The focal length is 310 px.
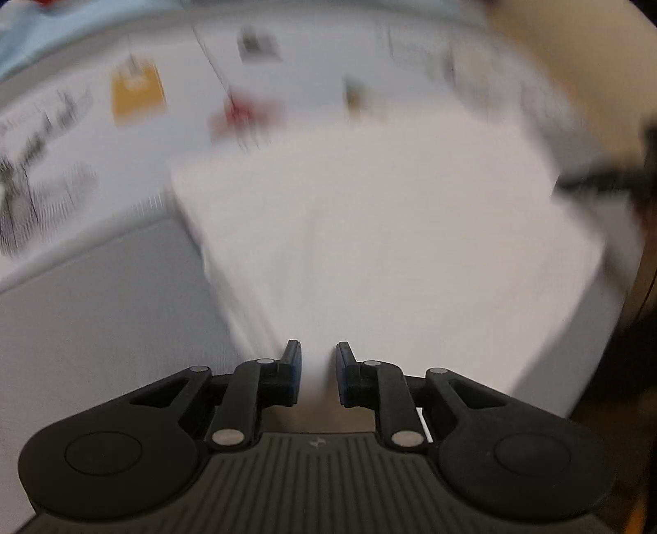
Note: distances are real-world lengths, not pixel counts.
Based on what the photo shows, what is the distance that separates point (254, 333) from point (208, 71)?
276 mm

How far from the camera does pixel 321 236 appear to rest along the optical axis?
20.0cm

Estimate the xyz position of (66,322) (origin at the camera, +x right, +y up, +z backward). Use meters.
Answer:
(-0.166, -0.030, -0.147)

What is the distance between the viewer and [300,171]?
224 millimetres

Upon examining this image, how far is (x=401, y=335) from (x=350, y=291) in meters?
0.043

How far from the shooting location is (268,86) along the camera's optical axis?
0.856 ft

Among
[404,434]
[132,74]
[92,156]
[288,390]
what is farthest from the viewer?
[132,74]

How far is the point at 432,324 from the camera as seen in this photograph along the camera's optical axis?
0.630 ft

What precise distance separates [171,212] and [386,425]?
19.0 centimetres

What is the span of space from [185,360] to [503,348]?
22.7cm

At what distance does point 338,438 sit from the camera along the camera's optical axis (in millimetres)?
61

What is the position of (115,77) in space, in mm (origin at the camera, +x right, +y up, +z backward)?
(-234, 225, -234)

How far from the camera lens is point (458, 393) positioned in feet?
0.276

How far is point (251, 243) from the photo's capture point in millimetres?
195

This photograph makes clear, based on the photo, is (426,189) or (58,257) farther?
(426,189)

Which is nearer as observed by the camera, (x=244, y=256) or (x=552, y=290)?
(x=244, y=256)

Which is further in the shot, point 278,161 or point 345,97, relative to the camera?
point 345,97

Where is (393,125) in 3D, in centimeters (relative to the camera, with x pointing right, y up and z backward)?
(7.0, 14.8, -26.9)

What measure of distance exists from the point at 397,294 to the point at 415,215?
0.240ft

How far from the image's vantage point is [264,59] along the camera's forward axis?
28.2cm

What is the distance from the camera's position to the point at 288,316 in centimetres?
17.8

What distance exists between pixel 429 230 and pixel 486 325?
0.285 ft

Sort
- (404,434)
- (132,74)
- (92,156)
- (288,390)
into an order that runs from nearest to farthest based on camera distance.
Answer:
(404,434), (288,390), (92,156), (132,74)
